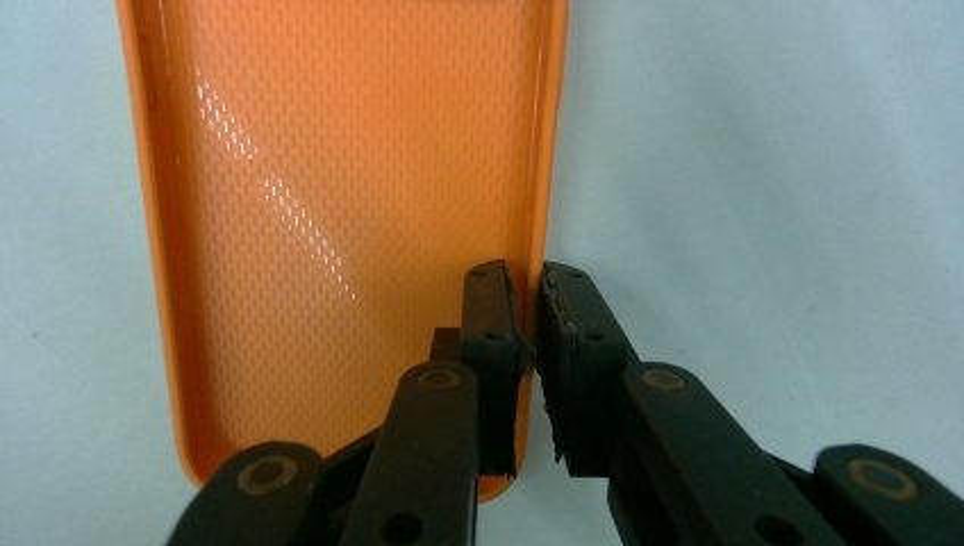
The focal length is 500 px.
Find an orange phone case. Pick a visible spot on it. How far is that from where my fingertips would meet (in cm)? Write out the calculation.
Where the fingertips would meet: at (520, 301), depth ≈ 11.2 cm
Orange phone case: at (346, 119), depth ≈ 8.2 cm
Ahead = object depth - fingertip depth = 8.2 - 11.2 = -3.0 cm
Right of the fingertips ≈ -3.1 cm
Down from the fingertips ≈ -3.2 cm
Straight-line distance = √(ahead² + right² + down²) = √((-3.0)² + (-3.1)² + (-3.2)²) = 5.4 cm
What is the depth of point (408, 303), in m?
0.09
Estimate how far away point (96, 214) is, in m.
0.10
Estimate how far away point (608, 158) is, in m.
0.10
